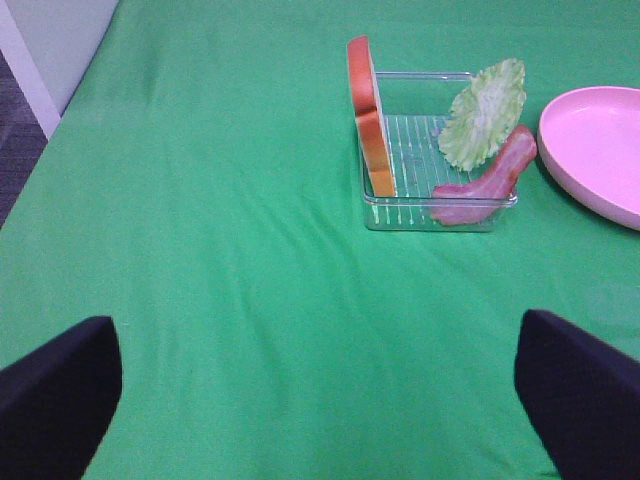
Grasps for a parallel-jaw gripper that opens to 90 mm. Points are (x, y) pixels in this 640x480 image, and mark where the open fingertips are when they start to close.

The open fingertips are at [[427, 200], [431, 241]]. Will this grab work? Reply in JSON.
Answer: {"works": true}

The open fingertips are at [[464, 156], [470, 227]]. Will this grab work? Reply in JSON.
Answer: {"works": true}

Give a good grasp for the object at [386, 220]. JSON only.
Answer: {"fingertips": [[454, 168], [550, 171]]}

